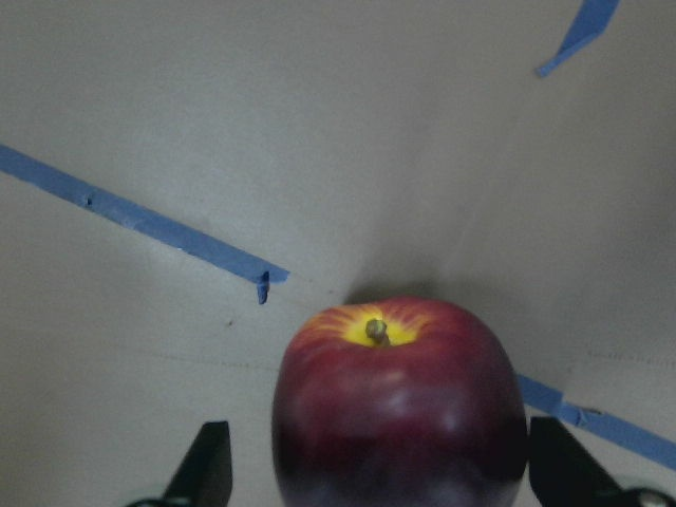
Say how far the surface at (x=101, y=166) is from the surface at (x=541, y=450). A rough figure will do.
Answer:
175 mm
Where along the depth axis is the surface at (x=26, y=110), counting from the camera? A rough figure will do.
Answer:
182 mm
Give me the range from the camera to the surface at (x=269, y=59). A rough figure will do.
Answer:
166 mm
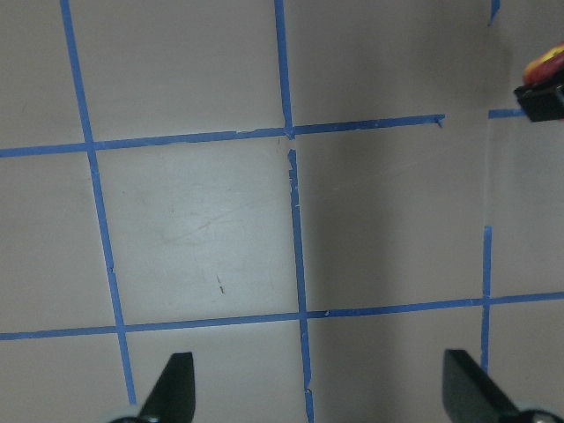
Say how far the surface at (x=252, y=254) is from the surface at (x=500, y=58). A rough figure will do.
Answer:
373 mm
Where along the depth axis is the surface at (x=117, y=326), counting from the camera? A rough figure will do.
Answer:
535 mm
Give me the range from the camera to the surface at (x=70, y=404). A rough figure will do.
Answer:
558 mm
